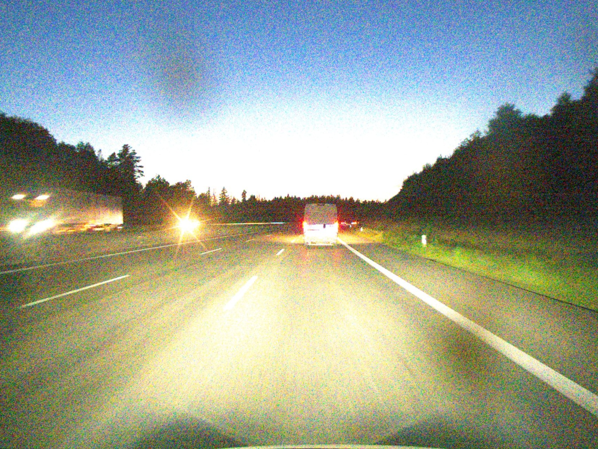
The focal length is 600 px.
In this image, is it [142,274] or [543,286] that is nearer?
[543,286]

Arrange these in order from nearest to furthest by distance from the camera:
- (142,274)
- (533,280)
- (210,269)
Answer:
(533,280)
(142,274)
(210,269)

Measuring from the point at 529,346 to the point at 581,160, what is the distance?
2959 cm

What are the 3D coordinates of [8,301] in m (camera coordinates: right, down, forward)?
(-5.39, 1.36, 11.30)

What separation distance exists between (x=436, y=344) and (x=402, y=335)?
0.69 metres

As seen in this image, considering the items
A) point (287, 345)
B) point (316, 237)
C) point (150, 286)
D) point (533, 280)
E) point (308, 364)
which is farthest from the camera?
point (316, 237)

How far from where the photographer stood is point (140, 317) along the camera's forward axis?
956 cm

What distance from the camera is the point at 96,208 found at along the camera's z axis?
59.8 metres

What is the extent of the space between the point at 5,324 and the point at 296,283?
763 cm

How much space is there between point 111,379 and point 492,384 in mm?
3716

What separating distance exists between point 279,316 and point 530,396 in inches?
199

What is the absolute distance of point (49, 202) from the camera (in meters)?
52.5

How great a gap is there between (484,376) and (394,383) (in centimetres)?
102

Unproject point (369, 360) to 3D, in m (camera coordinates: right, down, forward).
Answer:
(0.79, 1.46, 6.78)

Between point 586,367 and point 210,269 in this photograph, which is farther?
point 210,269

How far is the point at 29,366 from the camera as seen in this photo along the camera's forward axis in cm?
637

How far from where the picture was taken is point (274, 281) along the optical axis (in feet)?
51.2

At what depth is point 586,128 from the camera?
38.8 metres

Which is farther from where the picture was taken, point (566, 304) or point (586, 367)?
point (566, 304)

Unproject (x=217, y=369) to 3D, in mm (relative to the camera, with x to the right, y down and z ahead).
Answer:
(-854, 1448, 6346)

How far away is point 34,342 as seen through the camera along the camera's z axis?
7.62 metres

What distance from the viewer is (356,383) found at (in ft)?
19.1

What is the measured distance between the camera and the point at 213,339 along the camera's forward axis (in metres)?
7.93
